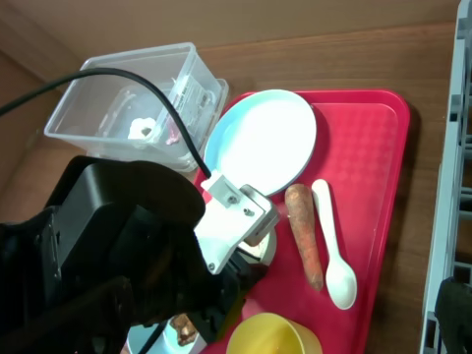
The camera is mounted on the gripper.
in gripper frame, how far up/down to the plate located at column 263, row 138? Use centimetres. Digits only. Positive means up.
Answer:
-7.9
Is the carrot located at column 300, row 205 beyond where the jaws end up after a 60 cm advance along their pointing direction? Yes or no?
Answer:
No.
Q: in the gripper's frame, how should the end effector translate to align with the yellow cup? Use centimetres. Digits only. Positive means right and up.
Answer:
[-1.8, -19.9]
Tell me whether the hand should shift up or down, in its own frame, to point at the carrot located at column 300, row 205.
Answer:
down
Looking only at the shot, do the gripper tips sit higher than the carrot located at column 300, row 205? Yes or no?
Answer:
No.
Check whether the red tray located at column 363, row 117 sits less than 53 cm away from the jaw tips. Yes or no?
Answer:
Yes.
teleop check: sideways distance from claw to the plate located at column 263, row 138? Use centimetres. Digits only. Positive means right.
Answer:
-3.6
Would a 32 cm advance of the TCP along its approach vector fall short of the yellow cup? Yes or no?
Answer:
No.
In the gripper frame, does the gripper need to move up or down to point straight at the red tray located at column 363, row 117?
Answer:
down
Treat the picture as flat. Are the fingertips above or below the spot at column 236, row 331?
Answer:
Above.
